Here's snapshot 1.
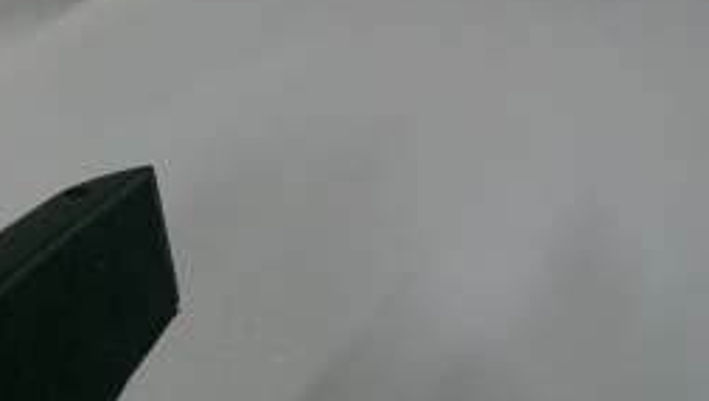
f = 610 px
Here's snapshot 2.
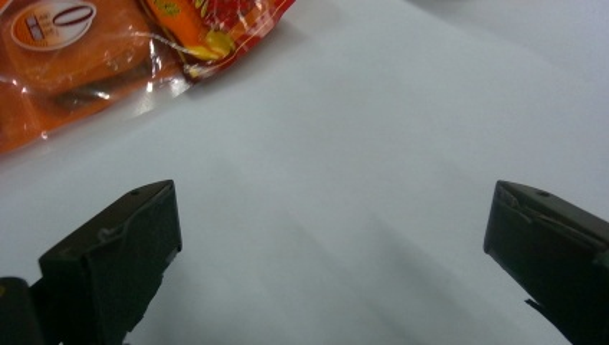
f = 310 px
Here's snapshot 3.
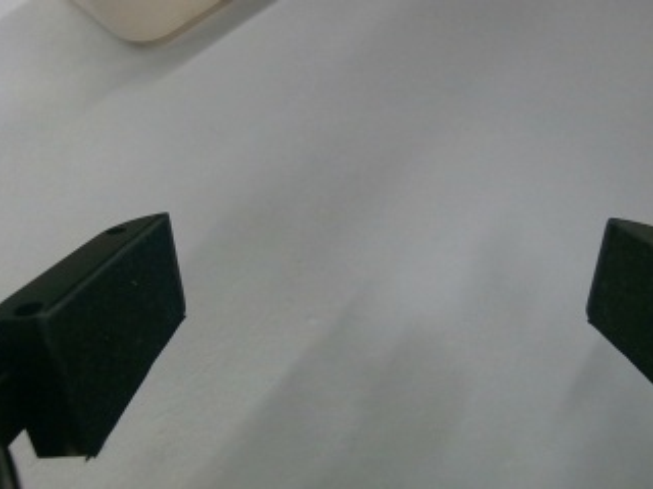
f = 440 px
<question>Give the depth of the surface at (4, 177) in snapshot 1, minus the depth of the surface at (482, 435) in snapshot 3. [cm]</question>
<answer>6.3 cm</answer>
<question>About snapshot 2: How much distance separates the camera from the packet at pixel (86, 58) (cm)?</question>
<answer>Approx. 14.7 cm</answer>
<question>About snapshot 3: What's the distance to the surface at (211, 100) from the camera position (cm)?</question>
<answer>Approx. 20.8 cm</answer>
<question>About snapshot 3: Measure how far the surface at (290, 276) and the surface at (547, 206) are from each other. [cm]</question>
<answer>Approx. 9.3 cm</answer>
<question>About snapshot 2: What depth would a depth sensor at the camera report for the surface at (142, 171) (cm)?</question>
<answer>Approx. 14.6 cm</answer>
